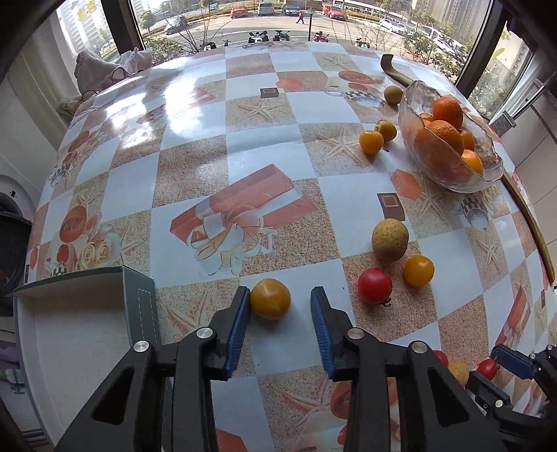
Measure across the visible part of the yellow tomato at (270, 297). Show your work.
Real size: about 2.3 cm
Opposite edges: (270, 278), (270, 319)
Apparent size = 319 - 278 = 41 px
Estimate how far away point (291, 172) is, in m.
0.160
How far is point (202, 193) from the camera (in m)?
0.154
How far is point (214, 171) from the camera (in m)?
0.161
